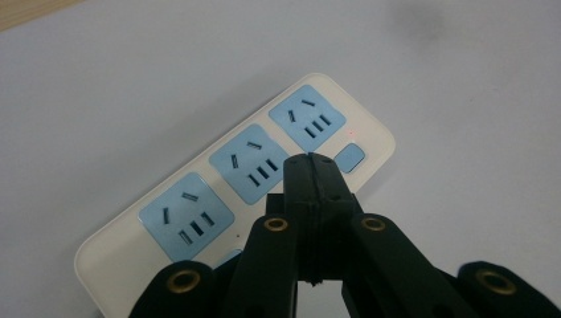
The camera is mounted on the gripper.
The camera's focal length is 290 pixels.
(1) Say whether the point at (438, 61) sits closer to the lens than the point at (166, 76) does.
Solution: No.
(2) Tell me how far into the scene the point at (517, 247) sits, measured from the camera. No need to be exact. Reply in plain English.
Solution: It's roughly 0.18 m from the lens.
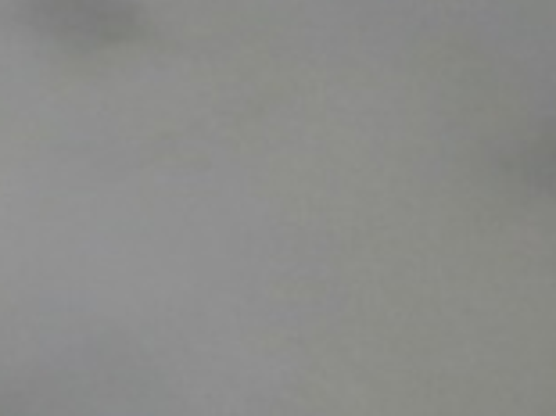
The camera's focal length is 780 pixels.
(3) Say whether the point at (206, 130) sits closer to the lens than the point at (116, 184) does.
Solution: No.
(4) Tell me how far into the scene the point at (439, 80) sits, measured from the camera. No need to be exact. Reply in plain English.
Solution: It's roughly 0.39 m from the lens.
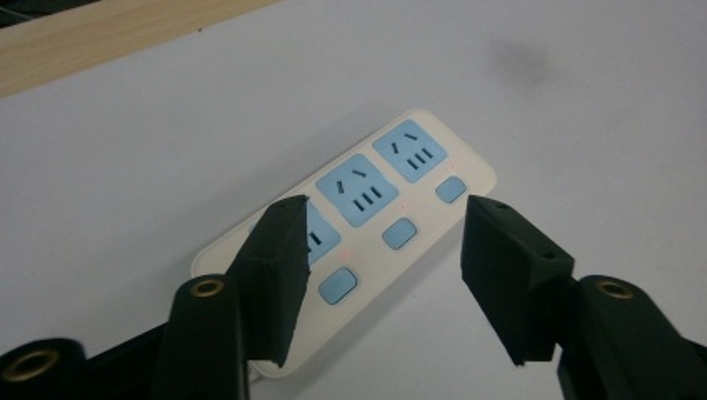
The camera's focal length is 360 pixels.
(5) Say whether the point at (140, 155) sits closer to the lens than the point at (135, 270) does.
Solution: No.
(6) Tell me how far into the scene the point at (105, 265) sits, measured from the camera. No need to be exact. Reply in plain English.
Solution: It's roughly 0.19 m from the lens.
